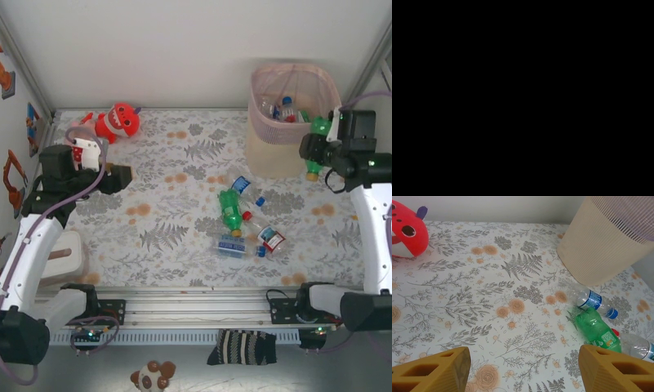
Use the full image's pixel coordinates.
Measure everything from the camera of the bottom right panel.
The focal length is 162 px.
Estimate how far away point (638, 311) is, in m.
0.564
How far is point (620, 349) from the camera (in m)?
0.383
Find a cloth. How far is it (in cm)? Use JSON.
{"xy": [531, 314], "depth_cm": 40.8}
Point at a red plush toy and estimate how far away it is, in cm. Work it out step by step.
Pixel: (408, 233)
Endpoints: (410, 209), (410, 257)
Size in pixels = 257 − 209 = 48 px
True size ≈ 10.1 cm
Depth = focal length × true size ÷ size in pixels = 162 × 10.1 ÷ 48 = 34.1 cm
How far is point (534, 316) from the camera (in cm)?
40.8
